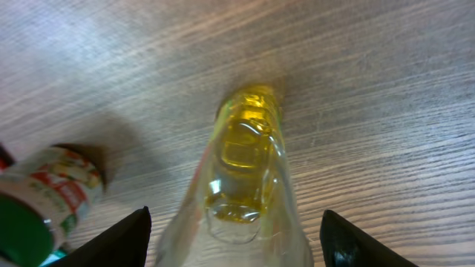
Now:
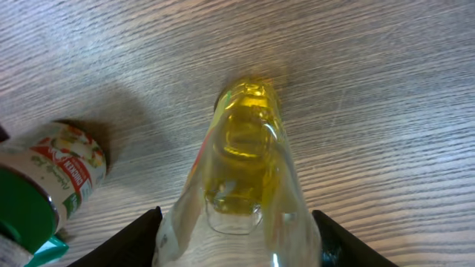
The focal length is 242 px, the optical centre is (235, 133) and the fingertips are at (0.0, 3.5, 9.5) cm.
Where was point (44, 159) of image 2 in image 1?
[42, 185]
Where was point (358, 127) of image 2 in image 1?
[338, 147]
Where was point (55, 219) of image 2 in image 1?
[52, 240]
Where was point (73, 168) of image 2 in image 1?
[69, 192]
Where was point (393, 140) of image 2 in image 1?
[373, 158]
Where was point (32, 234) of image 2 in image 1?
[30, 255]
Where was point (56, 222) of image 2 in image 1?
[53, 242]
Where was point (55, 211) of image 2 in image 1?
[52, 232]
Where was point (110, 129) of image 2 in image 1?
[105, 151]
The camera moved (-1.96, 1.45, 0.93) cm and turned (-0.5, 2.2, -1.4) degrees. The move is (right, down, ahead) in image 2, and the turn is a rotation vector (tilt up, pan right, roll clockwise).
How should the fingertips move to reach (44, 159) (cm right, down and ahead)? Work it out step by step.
In image 1: (42, 185)
Lens distortion: small
Without the rotation = (42, 185) rotated by (0.5, -2.2, 1.4) degrees = (25, 179)
Disparity in y = 179 - 159 = 20 px
Pixels from centre = 179 - 133 = 46 px
Depth = (focal length × move down - pixels from centre × move ahead) / disparity = (242 × 1.45 - 46 × 0.93) / 20 = (350.9 - 42.78) / 20 = 308.12 / 20 = 15.4 cm
Right of the camera ≈ -12.3 cm
Down from the camera ≈ 1.7 cm
From the fingertips = (right, down, depth) - fingertips = (-12.3, 1.7, 15.4) - (0.0, 3.5, 9.5) = (-12.3, -1.8, 5.9) cm
Between the fingers? no
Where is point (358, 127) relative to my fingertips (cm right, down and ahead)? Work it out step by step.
In image 1: (338, 147)
Lens distortion: small
Without the rotation = (338, 147) rotated by (0.5, -2.2, 1.4) degrees = (327, 147)
Disparity in x = 327 - 358 = -31 px
Pixels from centre = 327 - 235 = 92 px
Depth = (focal length × move right - pixels from centre × move ahead) / disparity = (242 × (-1.96) - 92 × 0.93) / (-31) = (-474.32 - 85.56) / (-31) = -559.88 / (-31) = 18.1 cm
Right of the camera ≈ 9.4 cm
Down from the camera ≈ -0.4 cm
From the fingertips = (right, down, depth) - fingertips = (9.4, -0.4, 18.1) - (0.0, 3.5, 9.5) = (9.4, -3.9, 8.6) cm
Between the fingers? no
